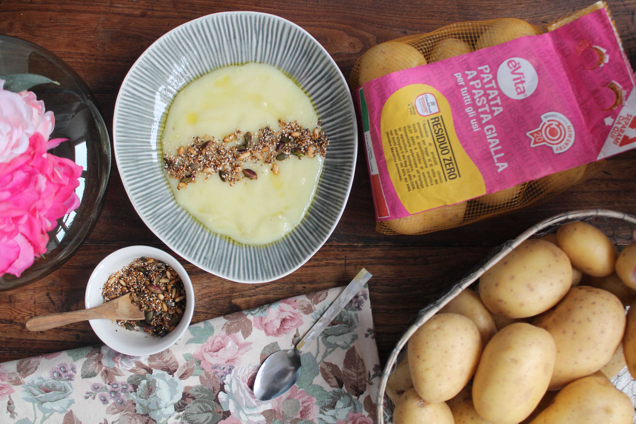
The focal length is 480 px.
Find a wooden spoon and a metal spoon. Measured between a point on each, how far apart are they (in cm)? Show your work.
Wooden spoon: pixel (90, 313), depth ≈ 40.7 cm
Metal spoon: pixel (289, 358), depth ≈ 44.5 cm
Difference across the image ≈ 17.2 cm
Depth difference = 44.5 − 40.7 = 3.8 cm
Total distance = √(difference across the image² + depth difference²) = √(17.2² + 3.8²) = 17.6 cm
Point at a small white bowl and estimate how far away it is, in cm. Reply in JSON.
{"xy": [140, 336], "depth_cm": 43.2}
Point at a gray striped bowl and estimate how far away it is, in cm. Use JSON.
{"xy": [193, 63], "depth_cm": 42.9}
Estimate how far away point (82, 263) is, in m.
0.44
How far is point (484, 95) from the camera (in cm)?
39.0
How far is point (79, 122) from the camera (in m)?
0.37
